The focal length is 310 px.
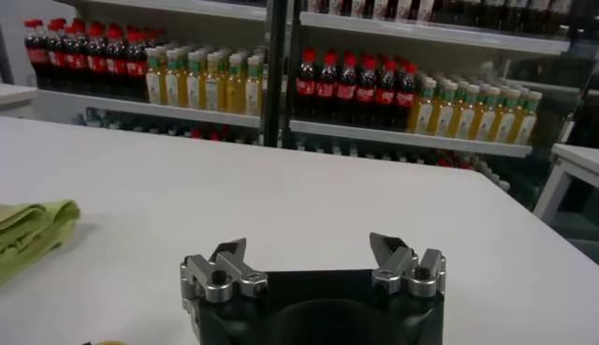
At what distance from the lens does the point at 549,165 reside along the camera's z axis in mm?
1025

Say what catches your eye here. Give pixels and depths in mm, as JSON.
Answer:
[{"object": "shirt", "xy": [33, 230], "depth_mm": 304}]

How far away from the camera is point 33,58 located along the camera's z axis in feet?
3.616

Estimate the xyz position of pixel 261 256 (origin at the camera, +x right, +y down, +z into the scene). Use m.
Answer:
(-0.045, 0.086, 0.335)

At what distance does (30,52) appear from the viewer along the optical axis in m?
1.094

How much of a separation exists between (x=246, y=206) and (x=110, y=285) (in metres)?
0.185

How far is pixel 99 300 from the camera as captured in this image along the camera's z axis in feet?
0.856

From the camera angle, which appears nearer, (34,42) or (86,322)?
(86,322)

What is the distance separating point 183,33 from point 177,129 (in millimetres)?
412

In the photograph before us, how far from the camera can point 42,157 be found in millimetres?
488

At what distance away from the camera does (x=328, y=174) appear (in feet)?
1.796

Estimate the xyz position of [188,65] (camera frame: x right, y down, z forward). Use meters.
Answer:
(-0.406, -0.393, 1.097)

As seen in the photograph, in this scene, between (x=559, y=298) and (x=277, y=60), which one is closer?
(x=559, y=298)

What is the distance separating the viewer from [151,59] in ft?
3.553

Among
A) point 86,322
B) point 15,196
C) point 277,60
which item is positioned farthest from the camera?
point 277,60

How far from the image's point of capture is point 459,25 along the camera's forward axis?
1.021 metres

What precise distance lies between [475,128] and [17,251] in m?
1.228

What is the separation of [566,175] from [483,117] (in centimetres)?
30.2
